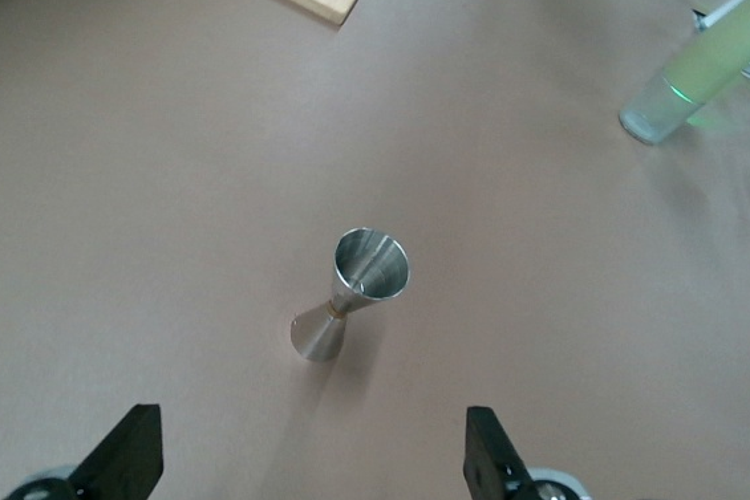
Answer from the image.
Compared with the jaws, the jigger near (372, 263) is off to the right.
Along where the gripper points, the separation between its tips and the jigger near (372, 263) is 15.9 cm.
